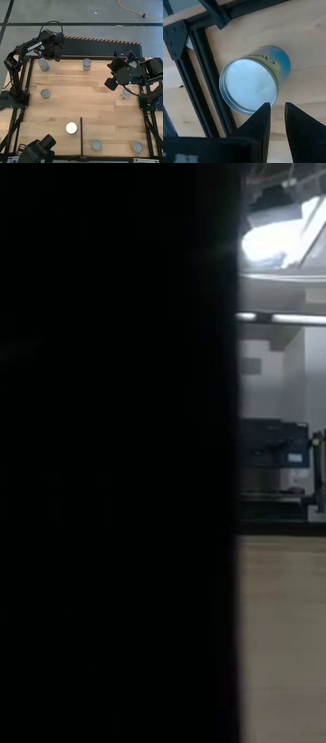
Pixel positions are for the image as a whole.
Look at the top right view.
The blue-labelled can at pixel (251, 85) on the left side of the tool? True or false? True.
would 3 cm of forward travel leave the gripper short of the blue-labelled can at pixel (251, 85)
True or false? True.
